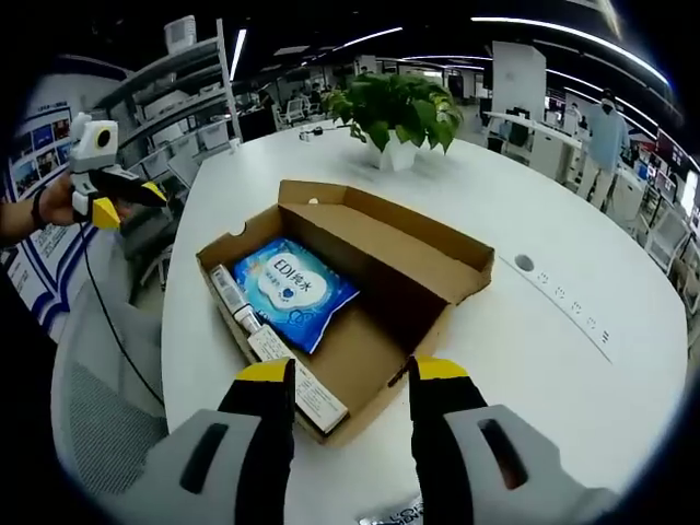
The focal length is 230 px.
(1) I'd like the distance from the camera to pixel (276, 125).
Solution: About 238.0 cm
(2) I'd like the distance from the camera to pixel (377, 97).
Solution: About 44.2 cm
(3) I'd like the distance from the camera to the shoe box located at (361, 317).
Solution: About 28.1 cm
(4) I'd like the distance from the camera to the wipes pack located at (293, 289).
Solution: About 29.2 cm
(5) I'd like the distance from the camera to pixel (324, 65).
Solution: About 441.5 cm
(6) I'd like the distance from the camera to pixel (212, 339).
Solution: About 27.2 cm
